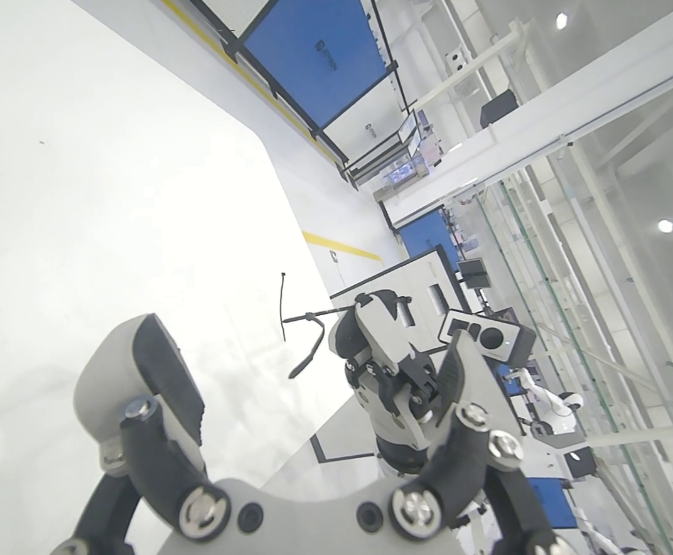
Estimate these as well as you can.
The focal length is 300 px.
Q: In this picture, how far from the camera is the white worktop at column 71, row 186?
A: 0.235 metres
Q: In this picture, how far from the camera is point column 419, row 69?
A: 4.314 metres
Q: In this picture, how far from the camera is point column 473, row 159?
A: 3.655 metres
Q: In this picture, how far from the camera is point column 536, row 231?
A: 4.270 metres
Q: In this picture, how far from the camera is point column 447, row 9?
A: 4.112 metres
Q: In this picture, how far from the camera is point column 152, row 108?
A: 0.373 metres
